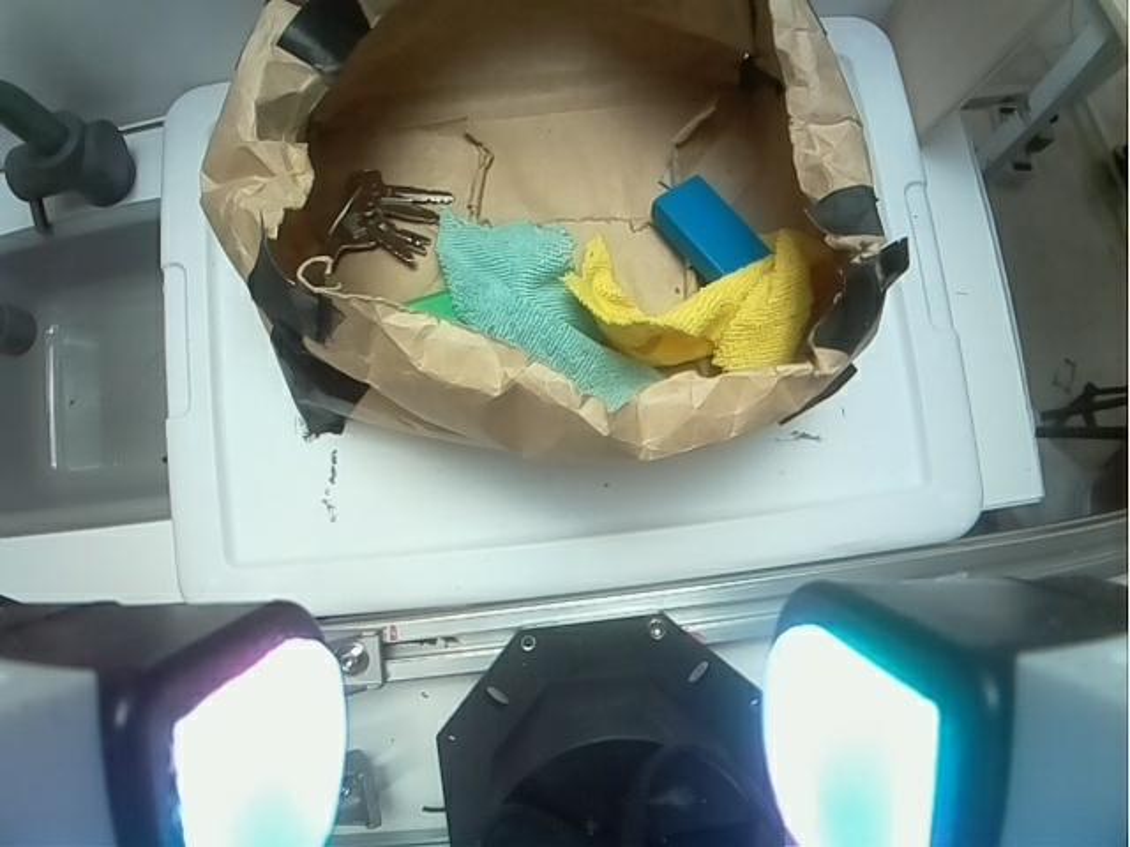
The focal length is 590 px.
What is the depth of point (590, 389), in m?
0.260
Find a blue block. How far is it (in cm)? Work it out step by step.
Pixel: (700, 224)
Edges: (682, 254), (731, 208)
Span in the image = sqrt((731 - 682)^2 + (254 - 208)^2) = 67 px
Actual span: about 3.3 cm
Distance from the camera = focal length * actual span / span in the image = 590 * 3.3 / 67 = 29.1 cm
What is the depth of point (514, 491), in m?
0.282
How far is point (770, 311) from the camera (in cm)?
25.0
